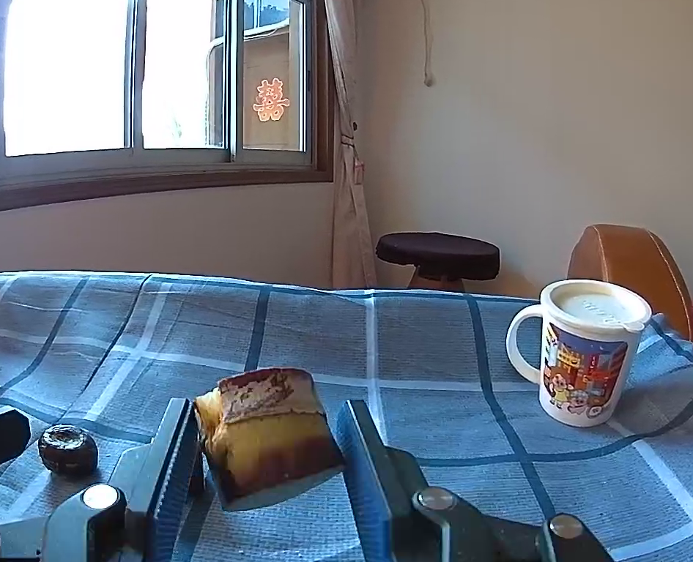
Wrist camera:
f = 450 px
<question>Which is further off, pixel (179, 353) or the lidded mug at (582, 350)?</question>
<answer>pixel (179, 353)</answer>
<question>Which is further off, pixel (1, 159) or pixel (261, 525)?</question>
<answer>pixel (1, 159)</answer>
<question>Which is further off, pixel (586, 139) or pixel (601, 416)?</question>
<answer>pixel (586, 139)</answer>
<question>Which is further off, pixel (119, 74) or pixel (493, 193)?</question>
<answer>pixel (493, 193)</answer>
